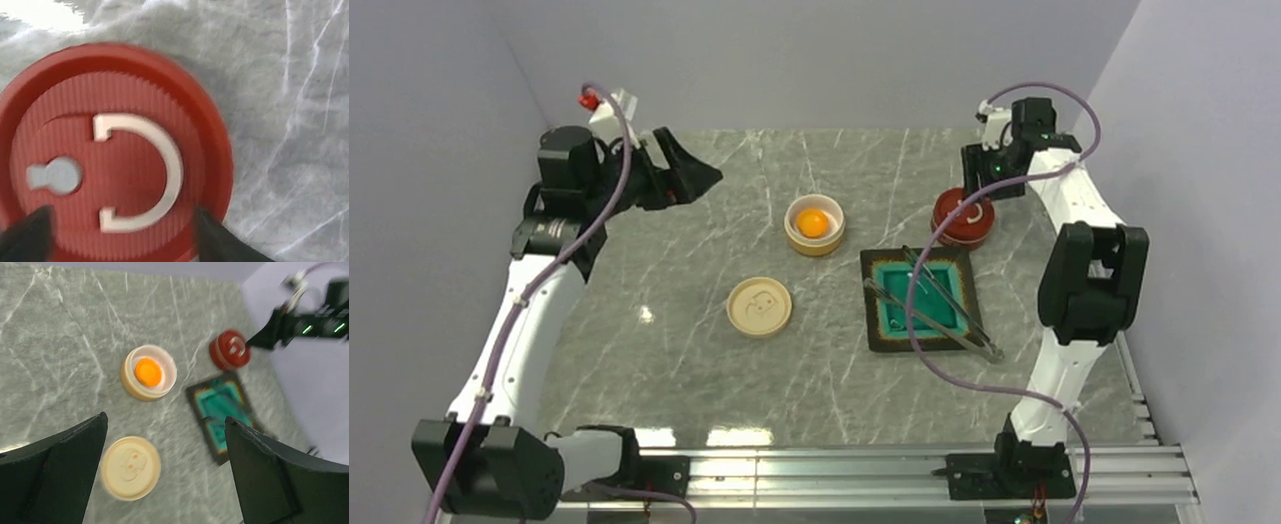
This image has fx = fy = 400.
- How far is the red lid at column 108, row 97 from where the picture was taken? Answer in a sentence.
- The camera sees the red lid at column 108, row 97 at a depth of 17.5 cm.
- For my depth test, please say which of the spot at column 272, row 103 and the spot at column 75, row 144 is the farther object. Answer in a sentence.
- Between the spot at column 272, row 103 and the spot at column 75, row 144, the greater distance from the camera belongs to the spot at column 272, row 103.
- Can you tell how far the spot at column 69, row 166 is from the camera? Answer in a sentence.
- The spot at column 69, row 166 sits 17.7 cm from the camera.
